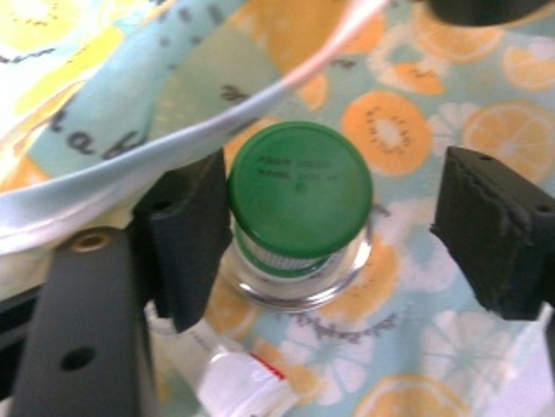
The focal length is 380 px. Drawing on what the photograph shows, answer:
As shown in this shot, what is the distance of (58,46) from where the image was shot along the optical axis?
19.6 cm

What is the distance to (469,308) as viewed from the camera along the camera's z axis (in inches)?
6.64

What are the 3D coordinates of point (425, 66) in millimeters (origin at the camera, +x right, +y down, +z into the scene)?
(84, -80, 205)

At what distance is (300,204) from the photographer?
0.326ft

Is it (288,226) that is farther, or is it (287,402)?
(287,402)

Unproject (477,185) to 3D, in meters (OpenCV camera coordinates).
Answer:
(0.049, -0.006, 0.088)

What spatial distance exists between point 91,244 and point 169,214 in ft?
0.06

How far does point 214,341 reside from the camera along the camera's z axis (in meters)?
0.14

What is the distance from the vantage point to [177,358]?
0.476 feet

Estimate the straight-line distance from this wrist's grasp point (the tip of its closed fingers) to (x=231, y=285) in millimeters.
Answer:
80

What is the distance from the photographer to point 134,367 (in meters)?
0.05

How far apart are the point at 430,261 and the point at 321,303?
57mm

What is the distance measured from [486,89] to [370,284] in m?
0.13

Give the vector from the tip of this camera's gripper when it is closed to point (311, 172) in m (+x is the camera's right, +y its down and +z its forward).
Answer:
(-0.004, -0.005, -0.005)

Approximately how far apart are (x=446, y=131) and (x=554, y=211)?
0.14m

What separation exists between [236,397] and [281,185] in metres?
0.09

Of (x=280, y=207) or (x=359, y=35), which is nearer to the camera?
(x=280, y=207)

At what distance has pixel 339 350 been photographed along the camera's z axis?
0.530ft

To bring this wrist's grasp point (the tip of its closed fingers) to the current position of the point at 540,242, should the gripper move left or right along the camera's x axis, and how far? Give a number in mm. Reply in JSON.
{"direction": "right", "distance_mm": 40}

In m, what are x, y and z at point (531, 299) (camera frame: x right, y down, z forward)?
(0.057, 0.020, 0.079)

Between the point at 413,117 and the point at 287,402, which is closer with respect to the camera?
the point at 287,402

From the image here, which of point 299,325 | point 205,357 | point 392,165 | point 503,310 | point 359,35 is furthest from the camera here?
point 359,35

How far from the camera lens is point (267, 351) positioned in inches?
6.34

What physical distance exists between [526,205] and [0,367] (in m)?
0.10

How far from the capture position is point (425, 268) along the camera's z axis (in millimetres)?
173

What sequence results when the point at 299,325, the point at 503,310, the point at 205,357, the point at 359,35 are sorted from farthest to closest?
the point at 359,35 → the point at 299,325 → the point at 205,357 → the point at 503,310

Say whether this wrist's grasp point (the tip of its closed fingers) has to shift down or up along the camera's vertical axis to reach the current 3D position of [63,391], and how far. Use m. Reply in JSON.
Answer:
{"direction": "down", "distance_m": 0.028}
